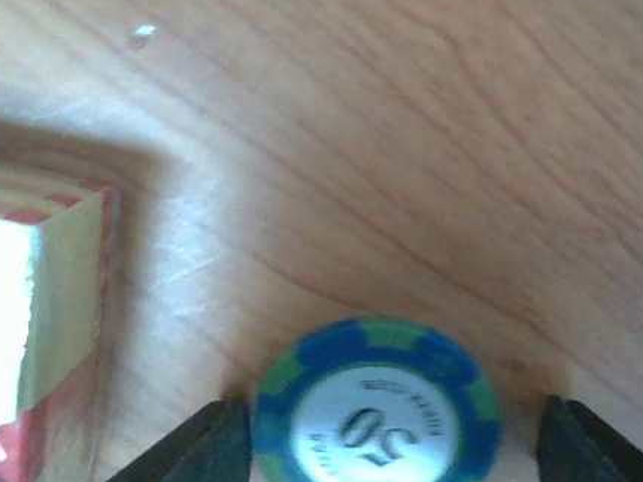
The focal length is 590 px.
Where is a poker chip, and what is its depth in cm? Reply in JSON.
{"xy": [378, 426], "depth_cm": 9.1}
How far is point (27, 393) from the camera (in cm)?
7.3
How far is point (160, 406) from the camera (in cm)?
9.6
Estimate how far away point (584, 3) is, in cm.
7.7
